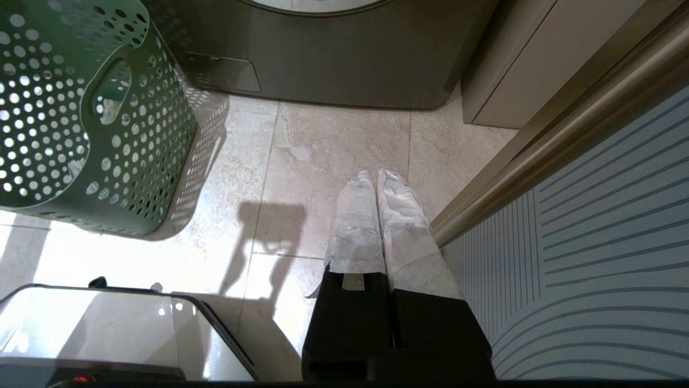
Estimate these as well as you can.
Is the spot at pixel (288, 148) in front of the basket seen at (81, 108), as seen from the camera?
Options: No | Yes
No
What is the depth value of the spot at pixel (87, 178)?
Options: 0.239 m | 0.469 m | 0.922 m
0.469 m
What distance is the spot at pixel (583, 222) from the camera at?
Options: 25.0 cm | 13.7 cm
25.0 cm
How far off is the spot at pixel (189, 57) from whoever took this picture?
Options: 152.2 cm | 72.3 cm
72.3 cm
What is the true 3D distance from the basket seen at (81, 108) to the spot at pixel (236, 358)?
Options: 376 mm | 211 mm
376 mm
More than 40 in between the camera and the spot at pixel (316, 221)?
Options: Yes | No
No
